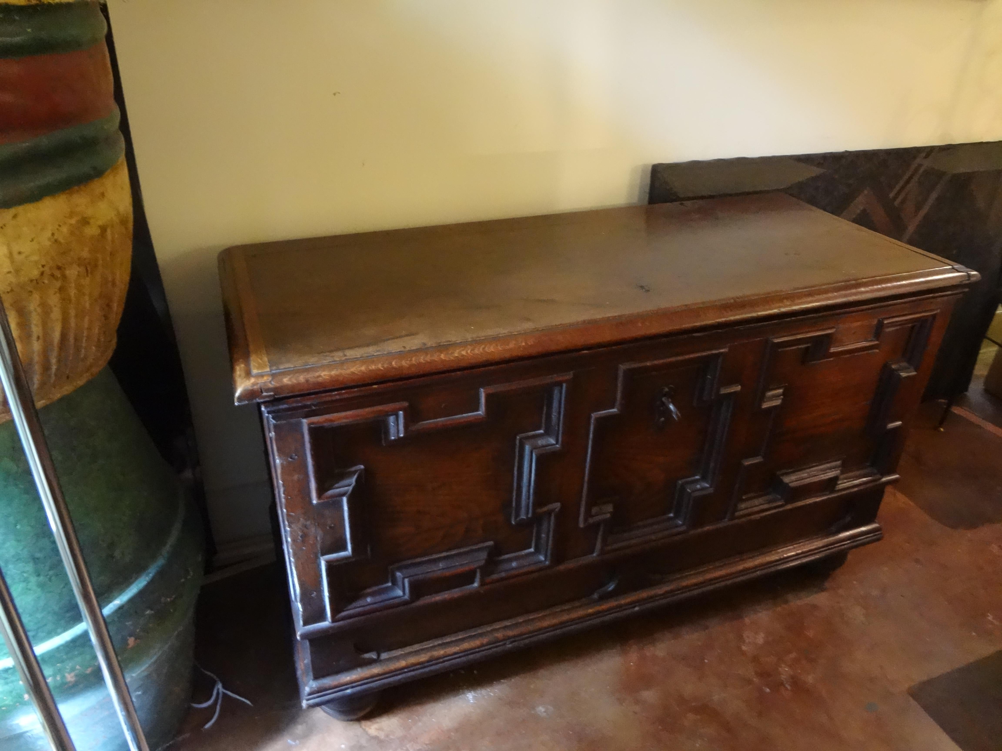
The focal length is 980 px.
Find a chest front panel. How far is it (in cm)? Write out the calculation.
Location: (580, 469)
Endpoints: (284, 544), (921, 379)
Size in the image = √((921 − 284)² + (544 − 379)²) = 658 px
Actual size ≈ 105.3 cm
Depth = focal length × actual size / size in the image = 980 × 105.3 / 658 = 156.8 cm
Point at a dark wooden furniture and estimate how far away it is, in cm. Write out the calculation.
Location: (569, 417)
Endpoints: (274, 483), (942, 333)
Size in the image = √((942 − 274)² + (483 − 333)²) = 685 px
Actual size ≈ 110.1 cm
Depth = focal length × actual size / size in the image = 980 × 110.1 / 685 = 157.5 cm
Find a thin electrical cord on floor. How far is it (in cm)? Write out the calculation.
Location: (216, 698)
Endpoints: (213, 673), (214, 723)
Size in the image = √((214 − 213)² + (723 − 673)²) = 50 px
Actual size ≈ 8.9 cm
Depth = focal length × actual size / size in the image = 980 × 8.9 / 50 = 174.4 cm
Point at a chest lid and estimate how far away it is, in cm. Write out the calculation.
Location: (544, 289)
Endpoints: (231, 319), (971, 271)
Size in the image = √((971 − 231)² + (319 − 271)²) = 742 px
Actual size ≈ 118.1 cm
Depth = focal length × actual size / size in the image = 980 × 118.1 / 742 = 156.0 cm
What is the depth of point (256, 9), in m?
1.559
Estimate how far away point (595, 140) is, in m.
1.869
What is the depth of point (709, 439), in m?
1.641
